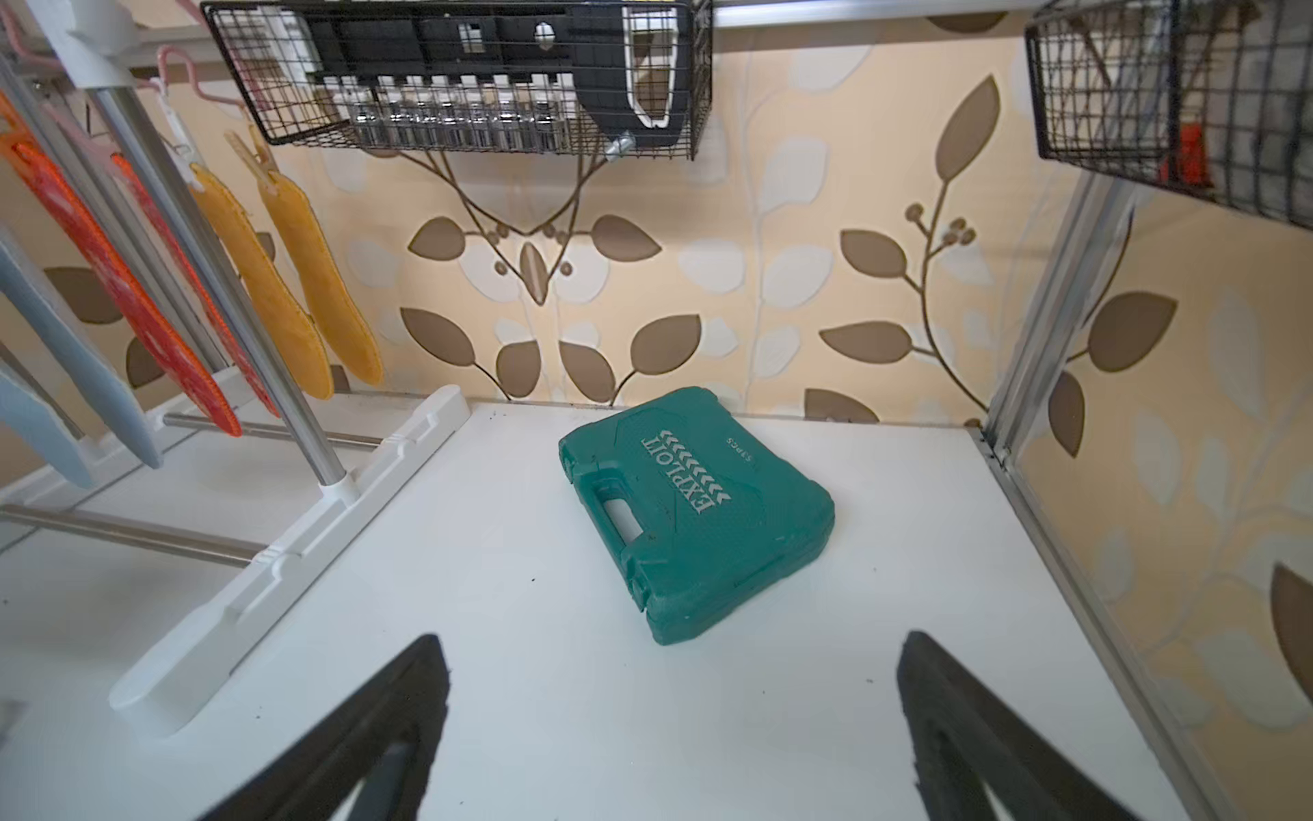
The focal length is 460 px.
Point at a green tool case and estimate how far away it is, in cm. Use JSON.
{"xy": [736, 520], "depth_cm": 40.1}
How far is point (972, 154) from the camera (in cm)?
43.2
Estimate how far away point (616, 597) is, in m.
0.41
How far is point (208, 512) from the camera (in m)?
0.53
